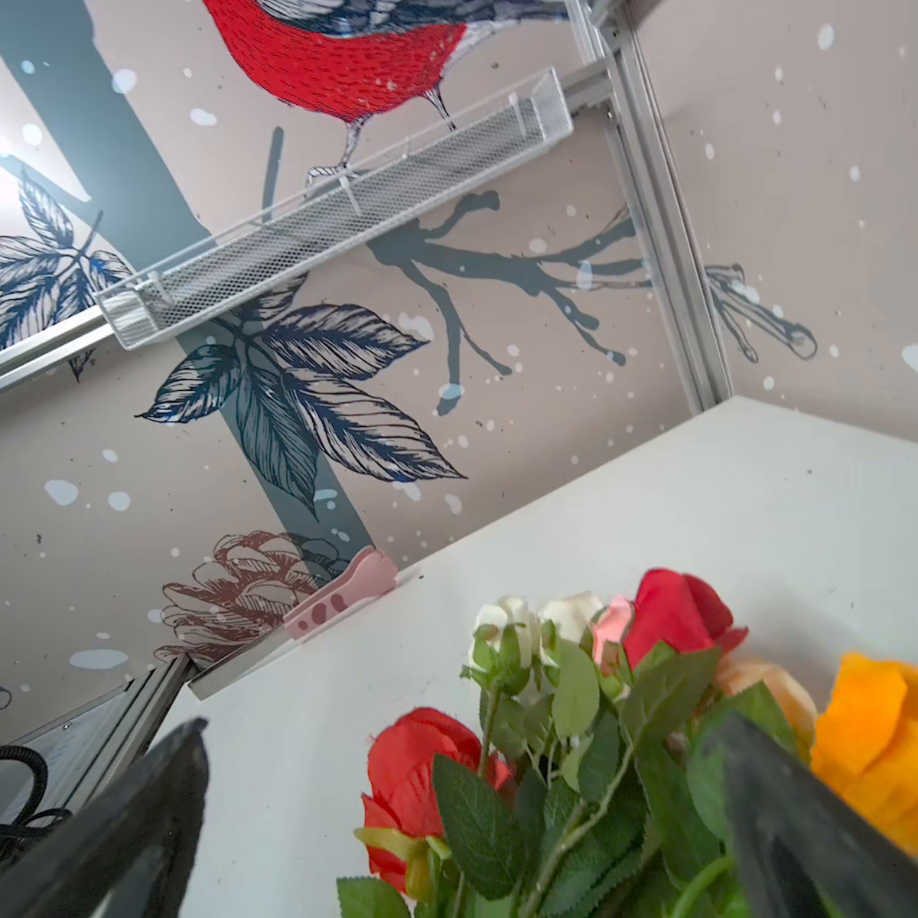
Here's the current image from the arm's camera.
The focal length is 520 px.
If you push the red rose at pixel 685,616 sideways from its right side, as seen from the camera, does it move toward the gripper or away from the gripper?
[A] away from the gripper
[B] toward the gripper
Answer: B
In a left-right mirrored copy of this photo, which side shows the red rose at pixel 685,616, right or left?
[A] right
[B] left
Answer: B
